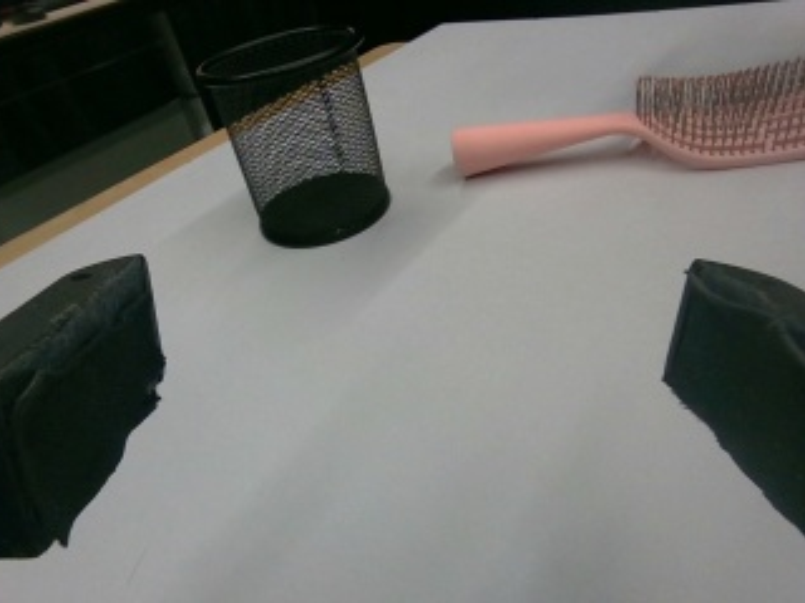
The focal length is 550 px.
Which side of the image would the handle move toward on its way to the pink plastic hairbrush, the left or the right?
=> right
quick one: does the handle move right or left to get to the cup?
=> left
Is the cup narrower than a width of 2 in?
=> nope
